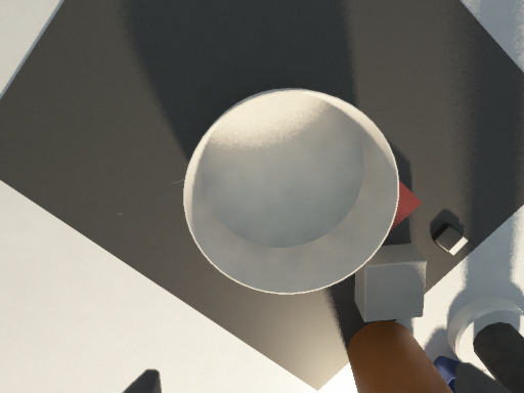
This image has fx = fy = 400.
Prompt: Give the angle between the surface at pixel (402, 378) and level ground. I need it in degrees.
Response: 87°

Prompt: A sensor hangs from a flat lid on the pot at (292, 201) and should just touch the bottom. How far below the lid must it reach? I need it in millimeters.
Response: 76 mm

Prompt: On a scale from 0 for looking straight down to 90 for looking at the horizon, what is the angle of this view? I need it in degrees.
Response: 20°

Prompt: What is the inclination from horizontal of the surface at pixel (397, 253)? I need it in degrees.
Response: 90°

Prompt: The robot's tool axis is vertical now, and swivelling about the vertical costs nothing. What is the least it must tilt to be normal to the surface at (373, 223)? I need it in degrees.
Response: 87°

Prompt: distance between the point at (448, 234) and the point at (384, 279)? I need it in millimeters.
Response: 86 mm

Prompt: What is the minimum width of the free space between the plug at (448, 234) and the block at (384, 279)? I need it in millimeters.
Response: 21 mm

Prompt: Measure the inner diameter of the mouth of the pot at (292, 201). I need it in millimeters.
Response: 169 mm

